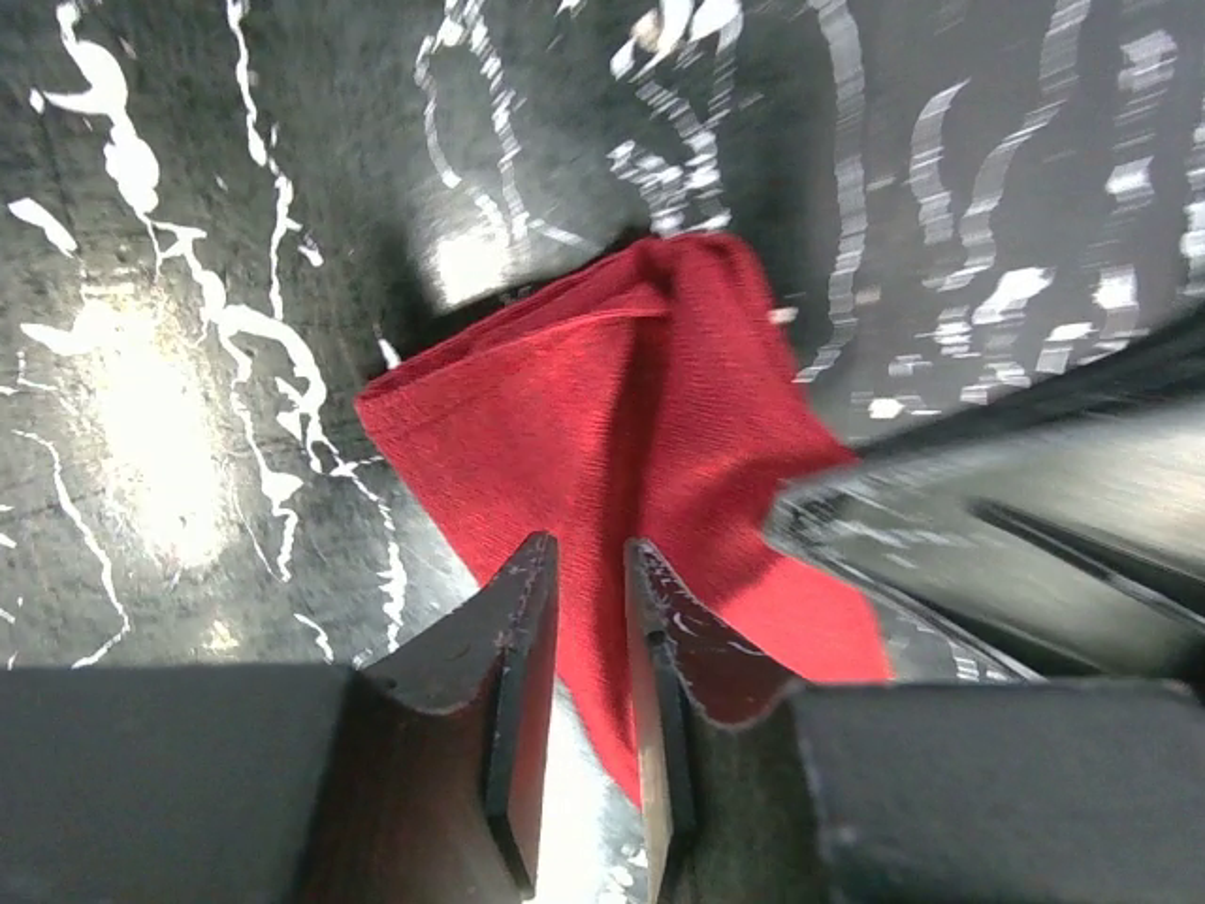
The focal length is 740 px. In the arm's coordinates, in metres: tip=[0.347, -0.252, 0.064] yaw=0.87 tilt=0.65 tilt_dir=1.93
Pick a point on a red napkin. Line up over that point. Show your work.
Red napkin: at (626, 403)
Going straight down, the gripper lands at: (562, 514)
Offset right in the picture ~ 0.016 m
Offset up in the picture ~ 0.024 m
Picture right, in the arm's axes = (cos(yaw), sin(yaw)) = (cos(0.87), sin(0.87)) = (0.645, 0.764)
Picture up, in the arm's axes = (-sin(yaw), cos(yaw)) = (-0.764, 0.645)
Move = offset right * picture right + offset up * picture up = 0.016 * (0.645, 0.764) + 0.024 * (-0.764, 0.645) = (-0.008, 0.028) m
Goal = tip + move = (0.347, -0.252) + (-0.008, 0.028) = (0.339, -0.224) m
Length of the move = sqrt((-0.008)**2 + 0.028**2) = 0.029 m
Lined up already (within 0.02 m)? 0.029 >= 0.02, so no
